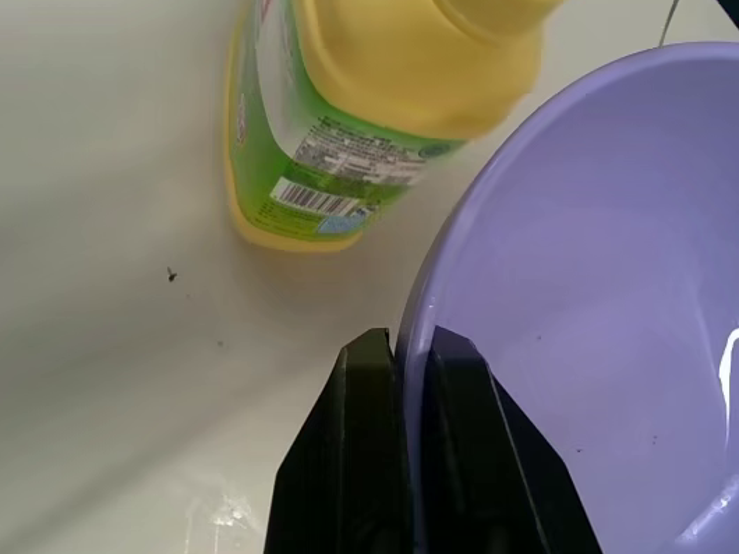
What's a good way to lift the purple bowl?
Hold its rim firmly and keep it level as you lift so it doesn't tip.
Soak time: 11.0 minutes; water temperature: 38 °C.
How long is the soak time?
11.0 minutes
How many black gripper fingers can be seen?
Two black gripper fingers can be seen.
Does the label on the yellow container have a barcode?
Yes, there is a barcode on its green label.
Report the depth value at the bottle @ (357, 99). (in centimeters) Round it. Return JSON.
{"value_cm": 14}
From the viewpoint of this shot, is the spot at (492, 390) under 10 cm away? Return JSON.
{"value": true}
